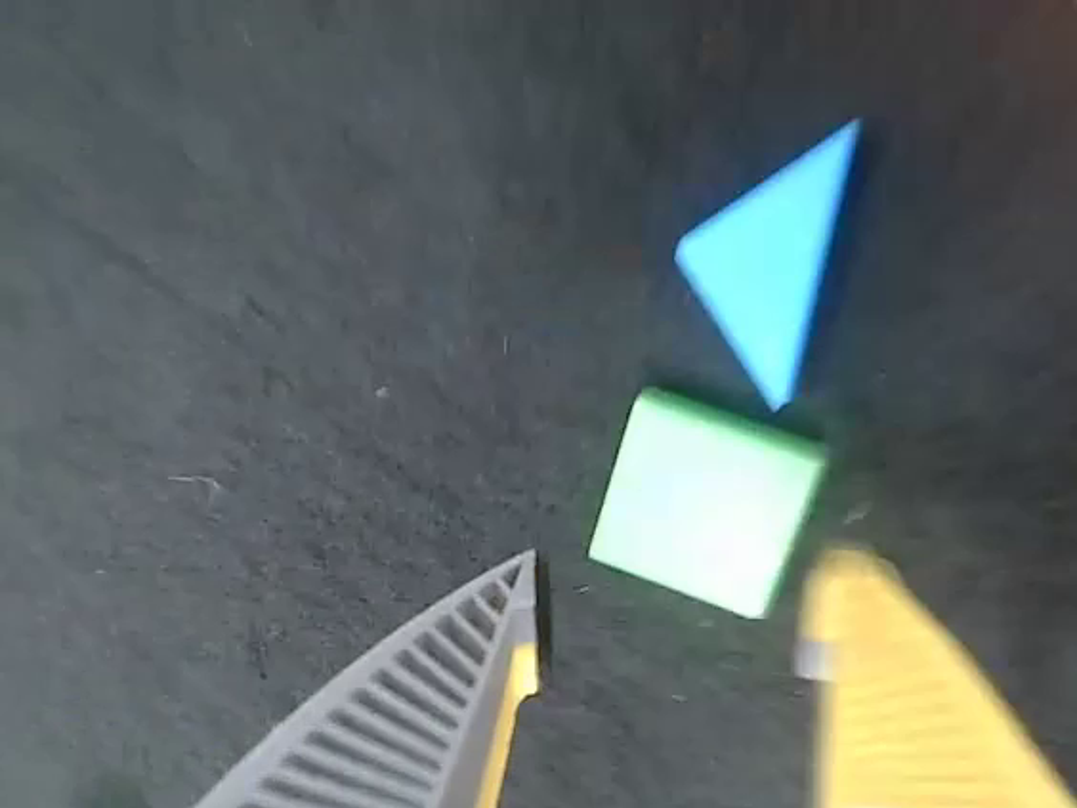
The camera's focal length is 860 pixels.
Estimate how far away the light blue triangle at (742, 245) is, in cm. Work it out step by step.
Actual size: about 2.4 cm
Edge pixels: (688, 231), (825, 268)
Size in the image = sqrt((825 - 688)^2 + (268 - 231)^2) = 142 px
Depth = focal length * actual size / size in the image = 860 * 2.4 / 142 = 14.5 cm
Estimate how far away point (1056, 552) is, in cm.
15.9
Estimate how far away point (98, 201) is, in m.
0.215
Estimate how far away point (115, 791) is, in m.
0.296
